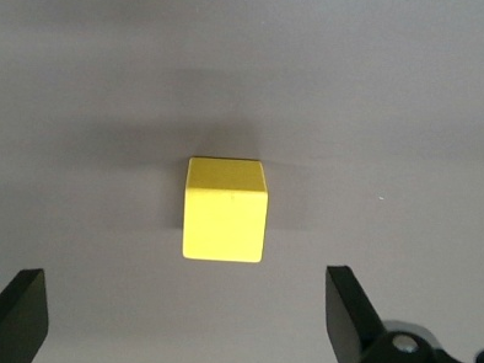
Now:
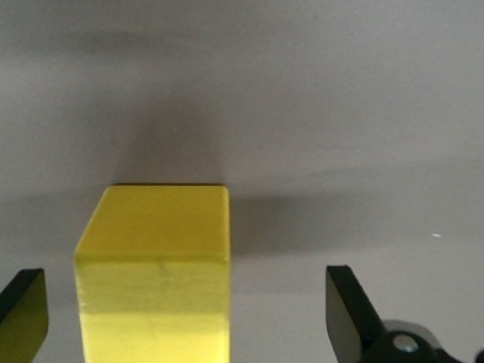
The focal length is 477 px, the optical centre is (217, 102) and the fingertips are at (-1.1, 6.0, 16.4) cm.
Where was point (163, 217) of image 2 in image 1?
[229, 174]
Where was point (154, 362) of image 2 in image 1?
[221, 251]
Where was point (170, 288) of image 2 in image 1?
[236, 209]
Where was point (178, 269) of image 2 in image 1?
[241, 198]
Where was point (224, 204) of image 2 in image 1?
[261, 170]
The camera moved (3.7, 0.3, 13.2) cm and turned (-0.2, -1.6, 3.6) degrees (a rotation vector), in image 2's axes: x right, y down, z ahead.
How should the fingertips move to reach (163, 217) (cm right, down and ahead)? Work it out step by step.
In image 1: (229, 174)
Lens distortion: small
With the camera's turn undone = (229, 174) rotated by (0.2, 1.6, -3.6) degrees = (247, 171)
Shift in x = 247 - 163 = 84 px
Pixels from centre = 247 - 217 = 30 px
Depth = (focal length * move right - pixels from centre * move ahead) / shift = (477 * 3.7 - 30 * 13.2) / 84 = (1764.9 - 396) / 84 = 1368.9 / 84 = 16.3 cm
Right of the camera = (x - centre x) * depth / focal length = (163 - 217) * 16.3 / 477 = -1.8 cm
Down from the camera = (y - centre y) * depth / focal length = (217 - 102) * 16.3 / 477 = 3.9 cm
Offset = (right, down, depth) - fingertips = (-1.8, 3.9, 16.3) - (-1.1, 6.0, 16.4) = (-0.7, -2.1, -0.1) cm
Between the fingers? no
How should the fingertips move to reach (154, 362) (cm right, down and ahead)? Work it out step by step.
In image 1: (221, 251)
Lens distortion: small
With the camera's turn undone = (221, 251) rotated by (0.2, 1.6, -3.6) degrees = (244, 248)
Shift in y = 248 - 362 = -114 px
Pixels from centre = 248 - 102 = 146 px
Depth = (focal length * move down - pixels from centre * move ahead) / shift = (477 * 0.3 - 146 * 13.2) / (-114) = (143.1 - 1927.2) / (-114) = -1784.1 / (-114) = 15.6 cm
Right of the camera = (x - centre x) * depth / focal length = (154 - 217) * 15.6 / 477 = -2.1 cm
Down from the camera = (y - centre y) * depth / focal length = (362 - 102) * 15.6 / 477 = 8.5 cm
Offset = (right, down, depth) - fingertips = (-2.1, 8.5, 15.6) - (-1.1, 6.0, 16.4) = (-1.0, 2.5, -0.8) cm
Between the fingers? no
